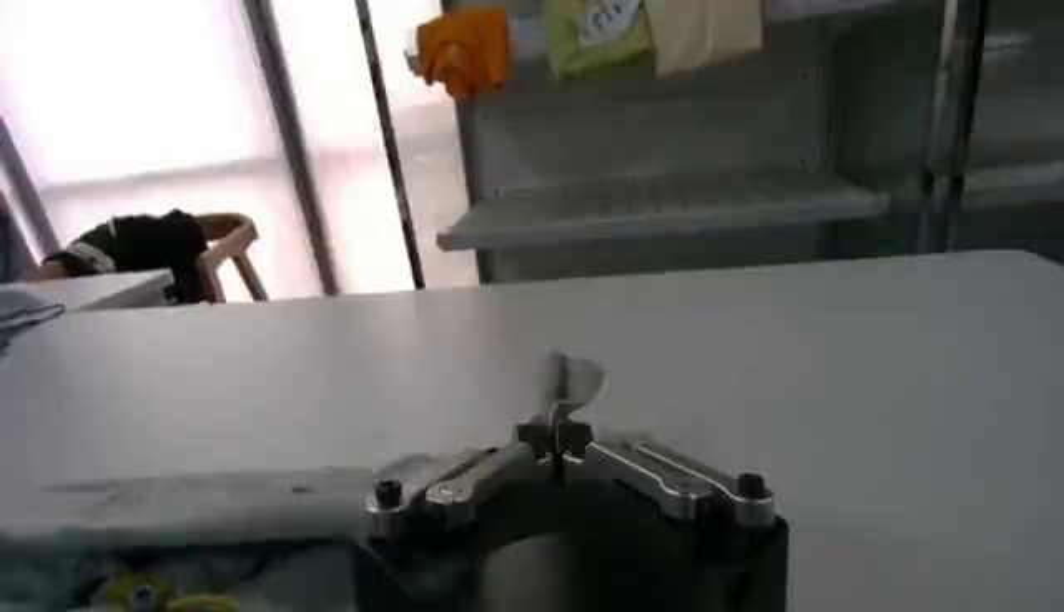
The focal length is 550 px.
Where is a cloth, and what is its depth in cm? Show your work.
Position in the image: (463, 40)
Edge pixels: (420, 57), (510, 51)
Size in pixels = sqrt((510 - 420)^2 + (57 - 51)^2) = 90 px
True size ≈ 18.1 cm
Depth = focal length * true size / size in pixels = 550 * 18.1 / 90 = 110.6 cm
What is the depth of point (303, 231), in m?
1.965
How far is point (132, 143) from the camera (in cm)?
198.5
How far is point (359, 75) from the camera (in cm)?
171.2
